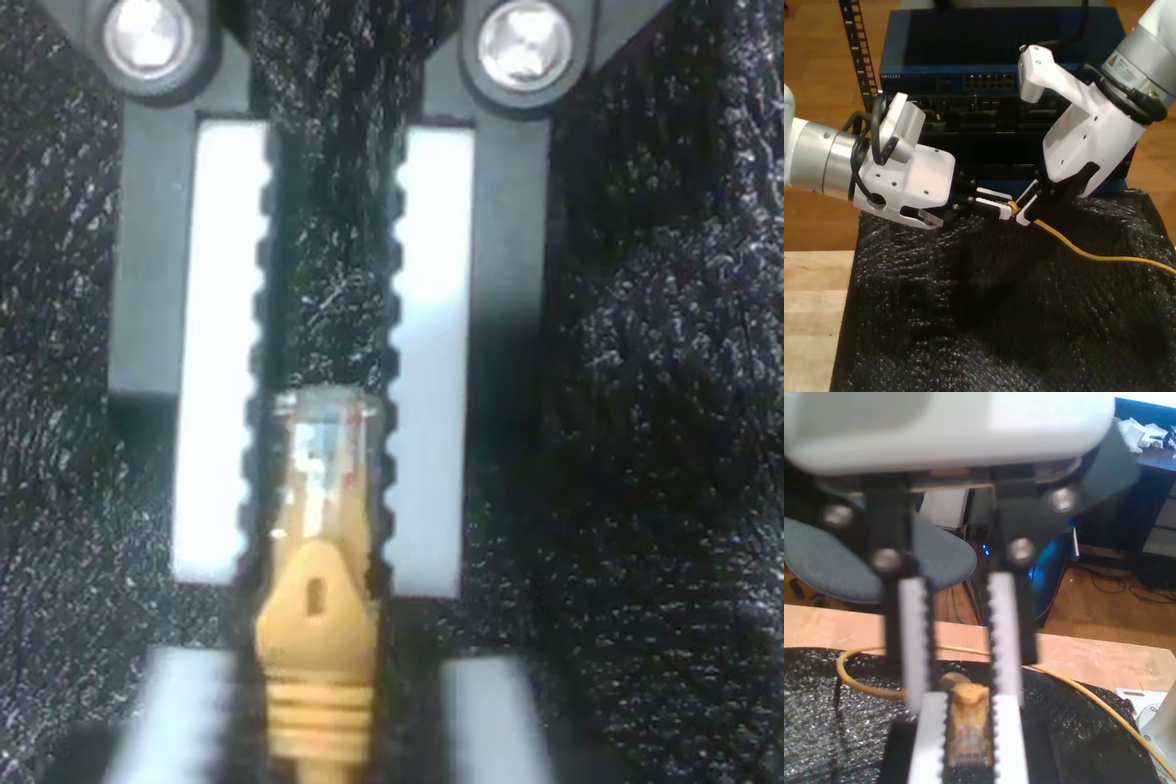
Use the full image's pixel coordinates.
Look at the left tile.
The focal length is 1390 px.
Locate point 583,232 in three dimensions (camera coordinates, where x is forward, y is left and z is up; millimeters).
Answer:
(415, -57, 47)

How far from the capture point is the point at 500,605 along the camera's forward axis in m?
0.40

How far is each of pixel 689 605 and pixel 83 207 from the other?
0.22 metres

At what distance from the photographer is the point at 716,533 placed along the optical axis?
39.1 cm

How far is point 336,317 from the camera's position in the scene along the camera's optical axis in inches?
16.75

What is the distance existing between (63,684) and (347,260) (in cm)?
15.5

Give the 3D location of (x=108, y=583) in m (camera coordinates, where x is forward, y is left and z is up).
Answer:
(0.425, 0.086, -0.059)

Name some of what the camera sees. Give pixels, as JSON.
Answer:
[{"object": "yellow boot", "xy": [321, 622]}]

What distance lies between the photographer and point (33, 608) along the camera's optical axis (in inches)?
16.90

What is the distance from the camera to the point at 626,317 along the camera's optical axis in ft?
1.34

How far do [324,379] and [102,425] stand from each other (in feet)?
0.24

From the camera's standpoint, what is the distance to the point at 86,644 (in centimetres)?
42.3

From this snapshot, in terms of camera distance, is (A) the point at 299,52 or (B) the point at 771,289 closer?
(B) the point at 771,289

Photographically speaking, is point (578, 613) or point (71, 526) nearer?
point (578, 613)

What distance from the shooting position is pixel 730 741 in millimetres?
379

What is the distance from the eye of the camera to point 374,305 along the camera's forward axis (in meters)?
0.42

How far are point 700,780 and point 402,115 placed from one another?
0.21 m

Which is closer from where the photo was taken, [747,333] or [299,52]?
[747,333]
